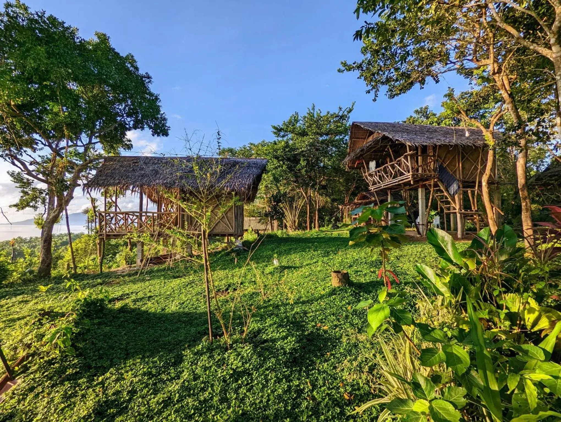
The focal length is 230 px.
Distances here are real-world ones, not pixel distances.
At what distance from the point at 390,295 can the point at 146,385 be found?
8.53ft

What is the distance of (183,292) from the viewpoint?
16.6 ft

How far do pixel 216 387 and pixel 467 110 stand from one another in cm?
896

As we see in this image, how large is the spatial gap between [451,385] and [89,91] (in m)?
12.6

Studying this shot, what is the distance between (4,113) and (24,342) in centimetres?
831

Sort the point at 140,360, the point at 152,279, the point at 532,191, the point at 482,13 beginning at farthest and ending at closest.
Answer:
the point at 532,191
the point at 152,279
the point at 482,13
the point at 140,360

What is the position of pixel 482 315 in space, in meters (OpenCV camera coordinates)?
(1.13, 0.59, 1.28)

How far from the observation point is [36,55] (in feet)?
22.9

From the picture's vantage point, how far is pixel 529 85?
193 inches

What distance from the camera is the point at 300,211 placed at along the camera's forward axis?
1594cm

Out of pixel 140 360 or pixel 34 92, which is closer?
pixel 140 360

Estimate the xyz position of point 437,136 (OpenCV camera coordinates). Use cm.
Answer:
(592, -280, 862)

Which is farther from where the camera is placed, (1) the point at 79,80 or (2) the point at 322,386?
(1) the point at 79,80

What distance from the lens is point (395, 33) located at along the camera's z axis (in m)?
4.30

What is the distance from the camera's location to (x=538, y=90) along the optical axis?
4199 mm

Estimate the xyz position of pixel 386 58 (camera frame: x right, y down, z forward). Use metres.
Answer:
(2.40, -3.45, 5.17)

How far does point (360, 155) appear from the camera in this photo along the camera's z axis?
1102 centimetres

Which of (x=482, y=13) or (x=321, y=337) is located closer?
(x=321, y=337)

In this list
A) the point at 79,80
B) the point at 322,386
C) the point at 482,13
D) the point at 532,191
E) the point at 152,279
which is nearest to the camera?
the point at 322,386

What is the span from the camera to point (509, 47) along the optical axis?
4629 mm

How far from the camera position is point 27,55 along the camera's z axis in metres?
7.02

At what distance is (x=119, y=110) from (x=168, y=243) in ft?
29.1

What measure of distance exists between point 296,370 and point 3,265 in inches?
406
